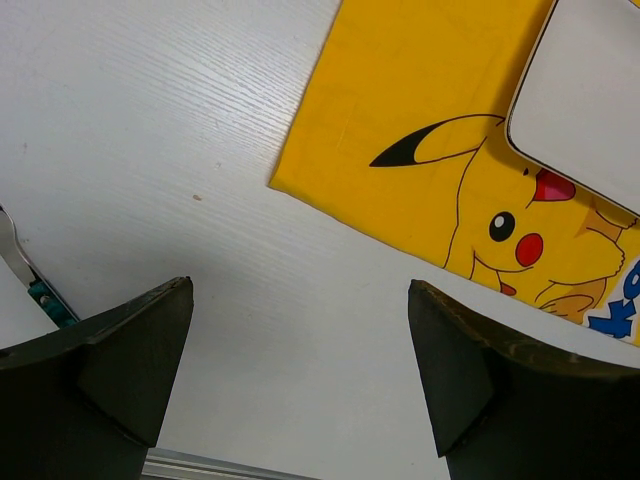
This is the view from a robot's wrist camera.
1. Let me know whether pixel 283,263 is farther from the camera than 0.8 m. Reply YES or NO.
NO
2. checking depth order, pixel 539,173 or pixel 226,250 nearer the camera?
pixel 226,250
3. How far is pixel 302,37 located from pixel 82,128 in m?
~0.170 m
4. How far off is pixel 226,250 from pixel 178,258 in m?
~0.037 m
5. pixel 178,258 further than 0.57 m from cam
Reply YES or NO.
NO
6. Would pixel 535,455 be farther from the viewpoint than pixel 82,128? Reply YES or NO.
NO
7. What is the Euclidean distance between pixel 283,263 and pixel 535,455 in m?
~0.265 m
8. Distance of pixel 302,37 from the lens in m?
~0.292 m
